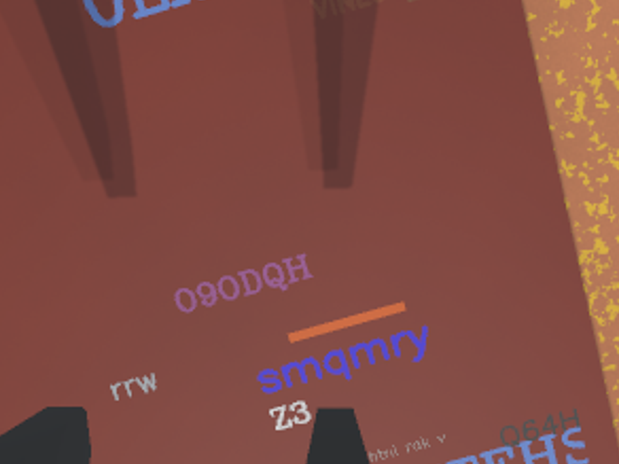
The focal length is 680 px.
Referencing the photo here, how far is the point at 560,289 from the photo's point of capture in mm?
158

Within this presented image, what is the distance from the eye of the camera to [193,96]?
0.152m

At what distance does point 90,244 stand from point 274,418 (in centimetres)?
6.0

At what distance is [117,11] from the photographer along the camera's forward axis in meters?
0.149

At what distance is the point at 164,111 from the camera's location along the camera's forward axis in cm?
15.3

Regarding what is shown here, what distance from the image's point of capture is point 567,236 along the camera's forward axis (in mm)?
155

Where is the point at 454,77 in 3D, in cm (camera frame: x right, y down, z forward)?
(3.2, -3.4, 14.8)

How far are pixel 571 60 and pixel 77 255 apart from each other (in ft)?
0.403

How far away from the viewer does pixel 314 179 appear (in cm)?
15.5

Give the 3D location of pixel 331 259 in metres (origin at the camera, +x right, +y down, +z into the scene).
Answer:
(0.005, 0.006, 0.159)

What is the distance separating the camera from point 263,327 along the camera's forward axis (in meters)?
0.164

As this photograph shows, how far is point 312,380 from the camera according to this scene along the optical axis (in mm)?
167
